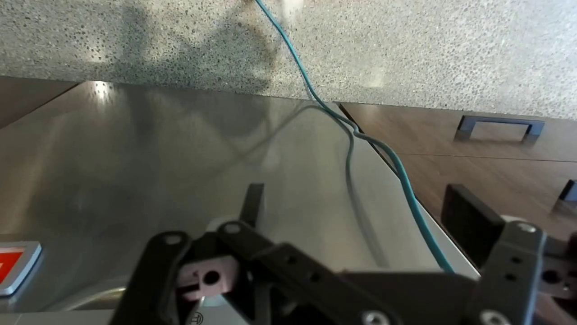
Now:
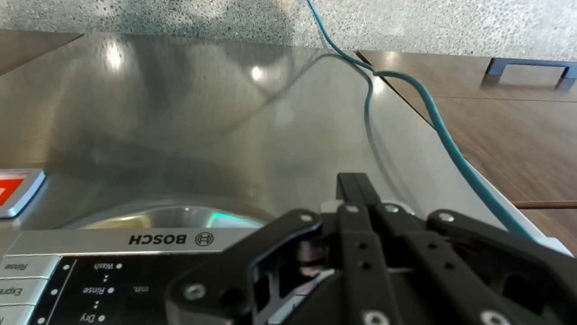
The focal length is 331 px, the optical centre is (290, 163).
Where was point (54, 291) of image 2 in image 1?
out of view
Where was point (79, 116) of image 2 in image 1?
[73, 177]
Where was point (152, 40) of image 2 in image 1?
[144, 90]
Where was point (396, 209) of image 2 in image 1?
on the gripper
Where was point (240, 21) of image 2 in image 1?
[230, 73]
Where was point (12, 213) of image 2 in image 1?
[10, 291]
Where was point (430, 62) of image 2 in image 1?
[407, 116]
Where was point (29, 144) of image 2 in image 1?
[25, 210]
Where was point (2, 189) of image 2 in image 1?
[1, 264]
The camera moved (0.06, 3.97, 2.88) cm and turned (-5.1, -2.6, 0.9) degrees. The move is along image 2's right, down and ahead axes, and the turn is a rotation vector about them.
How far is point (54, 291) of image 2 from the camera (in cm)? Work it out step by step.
In image 1: out of view, so can't triangulate
Estimated depth ≈ 17.8 cm
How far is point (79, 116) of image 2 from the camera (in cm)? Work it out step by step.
In image 1: (73, 177)
Lens distortion: small
Corrected for the turn = (73, 177) rotated by (5.1, 2.6, -0.9) degrees = (94, 151)
Parallax in y = 151 − 116 = 35 px
Pixels from centre = 151 − 163 = -12 px
Depth = (focal length × move down − pixels from centre × move ahead) / parallax = (331 × 3.97 − (-12) × 2.88) / 35 = (1314.07 − (-34.56)) / 35 = 1348.63 / 35 = 38.5 cm
